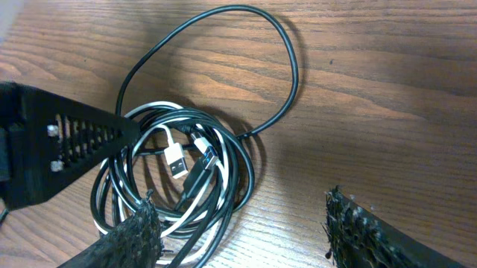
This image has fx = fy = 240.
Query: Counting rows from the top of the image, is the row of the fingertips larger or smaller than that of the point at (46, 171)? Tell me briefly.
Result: The row number is larger for the fingertips.
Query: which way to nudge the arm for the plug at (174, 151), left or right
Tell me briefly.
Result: In this image, the plug at (174, 151) sits on the gripper's left.
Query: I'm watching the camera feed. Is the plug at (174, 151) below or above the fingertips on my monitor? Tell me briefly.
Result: The plug at (174, 151) appears above the fingertips in the image.
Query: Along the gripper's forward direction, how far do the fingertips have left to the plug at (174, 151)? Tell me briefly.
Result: The approach-axis offset between the TCP and the plug at (174, 151) is 0.091 metres.
